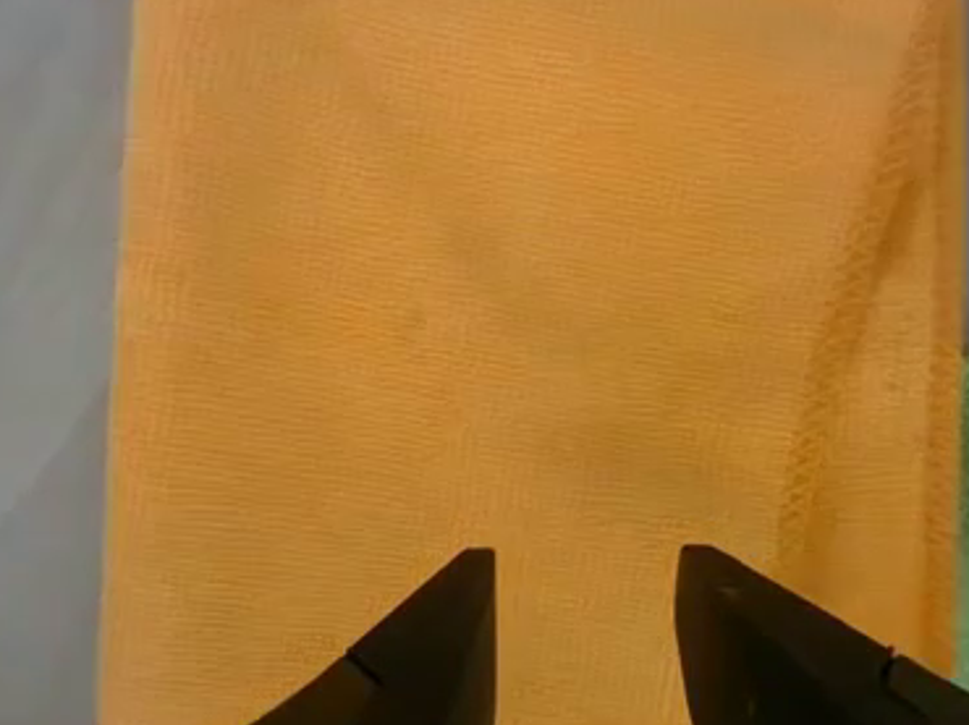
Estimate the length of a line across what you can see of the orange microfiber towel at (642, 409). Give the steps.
True size: about 16.5 cm
Endpoints: (114, 389), (957, 422)
Size in the image = sqrt((957 - 114)^2 + (422 - 389)^2) = 844 px
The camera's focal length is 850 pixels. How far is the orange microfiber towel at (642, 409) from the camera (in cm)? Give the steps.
Distance from the camera = focal length * true size / size in the image = 850 * 16.5 / 844 = 16.6 cm
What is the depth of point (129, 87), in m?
0.159
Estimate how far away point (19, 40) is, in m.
0.160
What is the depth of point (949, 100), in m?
0.161
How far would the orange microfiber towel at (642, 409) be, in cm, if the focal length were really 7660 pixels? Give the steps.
Distance from the camera = focal length * true size / size in the image = 7660 * 16.5 / 844 = 149.8 cm
